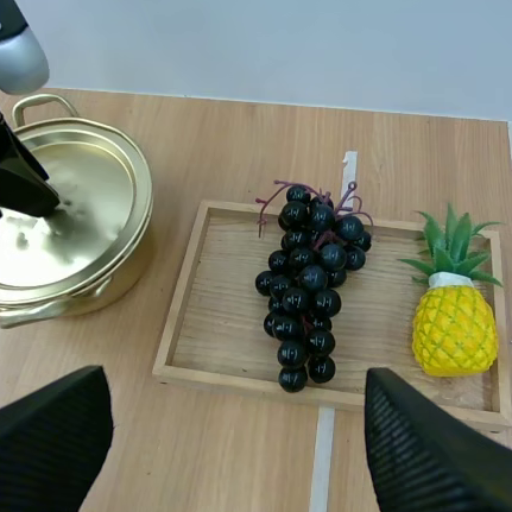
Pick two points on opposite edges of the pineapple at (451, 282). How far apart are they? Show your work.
Real span ≈ 12.8 cm
Edges: (448, 204), (455, 375)
Span in pixels = √((455 − 448)² + (375 − 204)²) = 171 px
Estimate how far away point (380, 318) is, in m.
0.372
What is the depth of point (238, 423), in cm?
34.7
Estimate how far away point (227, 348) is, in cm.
36.5
